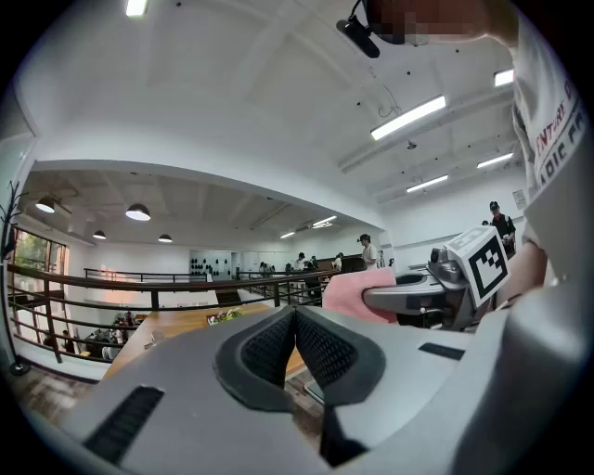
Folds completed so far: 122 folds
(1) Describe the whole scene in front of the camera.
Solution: A grey gripper with dark textured fingertips fills the foreground, with a wooden surface beyond it and another device holding something pink to the right. Behind a railing is a large white-walled room with several people in the background. Bright lamps hang from or line the ceiling, and part of a person is visible at the upper right.
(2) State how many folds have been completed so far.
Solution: 122 folds have been completed so far.
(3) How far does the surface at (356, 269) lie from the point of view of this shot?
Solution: 5.1 feet
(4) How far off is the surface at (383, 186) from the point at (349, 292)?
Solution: 16.9 feet
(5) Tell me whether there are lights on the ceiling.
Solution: Yes, there are lights on the ceiling.
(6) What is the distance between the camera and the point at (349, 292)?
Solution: 0.6 feet
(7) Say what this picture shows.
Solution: It shows a wide-angle view from a gripper in a bright indoor space with a railing, a wooden surface, a second device with a black-and-white marker, and several people.
